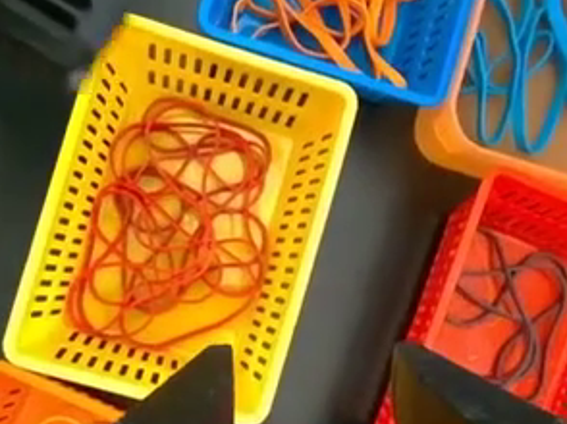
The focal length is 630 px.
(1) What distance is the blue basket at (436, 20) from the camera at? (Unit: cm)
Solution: It's about 29.4 cm away.
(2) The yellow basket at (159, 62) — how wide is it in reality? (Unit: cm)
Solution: Around 11.4 cm, I'd say.
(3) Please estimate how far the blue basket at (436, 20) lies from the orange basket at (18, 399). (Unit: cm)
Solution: Looks like 26.5 cm.
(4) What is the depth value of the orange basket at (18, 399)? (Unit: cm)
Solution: About 29.2 cm.
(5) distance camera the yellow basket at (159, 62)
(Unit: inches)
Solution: About 11.2 in.
